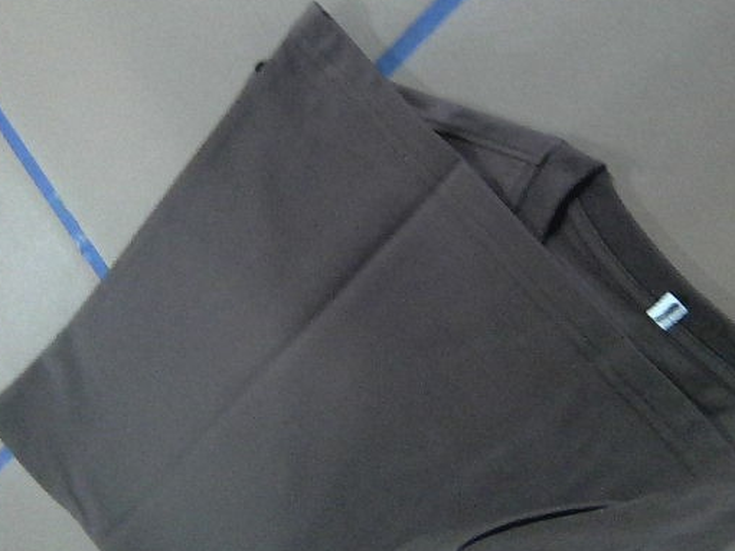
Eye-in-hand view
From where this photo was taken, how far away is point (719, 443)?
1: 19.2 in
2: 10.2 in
2: 10.2 in
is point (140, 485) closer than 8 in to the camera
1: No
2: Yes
1: No
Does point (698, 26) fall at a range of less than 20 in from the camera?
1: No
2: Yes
2: Yes
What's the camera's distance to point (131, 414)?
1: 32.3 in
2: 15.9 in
2: 15.9 in
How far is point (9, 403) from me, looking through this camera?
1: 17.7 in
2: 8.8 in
1: 17.7 in
